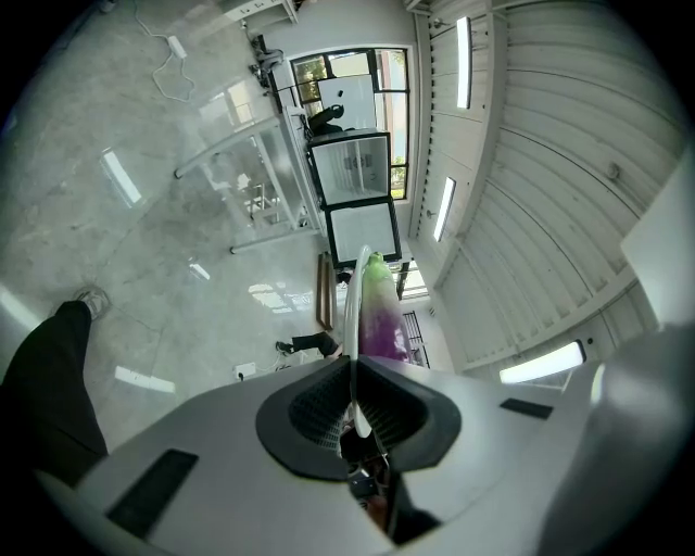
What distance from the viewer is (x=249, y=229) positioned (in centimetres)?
140.5

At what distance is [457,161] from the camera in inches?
84.91

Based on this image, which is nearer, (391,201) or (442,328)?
(391,201)

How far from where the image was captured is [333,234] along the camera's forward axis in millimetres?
1044

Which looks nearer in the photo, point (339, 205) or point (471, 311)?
point (339, 205)

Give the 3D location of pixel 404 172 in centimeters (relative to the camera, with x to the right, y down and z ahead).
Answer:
(139.6, -264.5, 362.1)

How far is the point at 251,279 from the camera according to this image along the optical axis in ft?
4.52

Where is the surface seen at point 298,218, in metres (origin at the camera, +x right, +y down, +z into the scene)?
(-0.389, -0.443, 1.184)

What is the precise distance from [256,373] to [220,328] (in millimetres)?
544

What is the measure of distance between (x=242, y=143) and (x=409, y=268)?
15.301ft

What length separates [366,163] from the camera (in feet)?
3.39

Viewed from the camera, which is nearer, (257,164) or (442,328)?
(257,164)

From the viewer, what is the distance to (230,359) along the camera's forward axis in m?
0.95

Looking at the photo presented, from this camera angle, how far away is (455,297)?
10.319 ft

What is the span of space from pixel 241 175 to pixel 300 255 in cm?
157.4

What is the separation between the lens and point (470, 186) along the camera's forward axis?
1827 millimetres

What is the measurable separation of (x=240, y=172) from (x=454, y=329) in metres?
4.49

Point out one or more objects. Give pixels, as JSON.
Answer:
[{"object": "plate", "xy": [351, 316]}, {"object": "eggplant", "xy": [380, 316]}]
